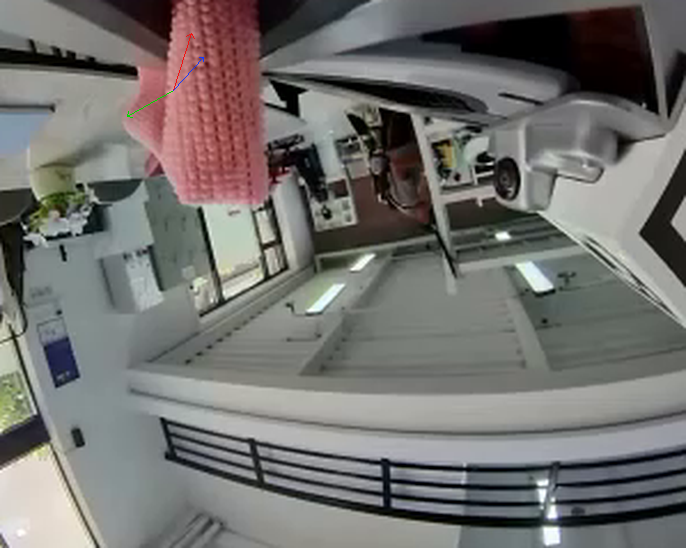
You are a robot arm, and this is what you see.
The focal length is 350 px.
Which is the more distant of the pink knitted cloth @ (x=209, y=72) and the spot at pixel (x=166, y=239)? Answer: The spot at pixel (x=166, y=239).
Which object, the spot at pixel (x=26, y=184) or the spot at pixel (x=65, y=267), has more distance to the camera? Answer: The spot at pixel (x=65, y=267).
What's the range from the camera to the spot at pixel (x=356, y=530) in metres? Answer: 3.18 m.
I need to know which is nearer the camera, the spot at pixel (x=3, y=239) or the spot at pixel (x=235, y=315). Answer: The spot at pixel (x=3, y=239).
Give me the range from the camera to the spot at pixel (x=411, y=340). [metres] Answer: 4.08 m.
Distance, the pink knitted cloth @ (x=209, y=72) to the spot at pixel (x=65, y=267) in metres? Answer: 3.81 m.
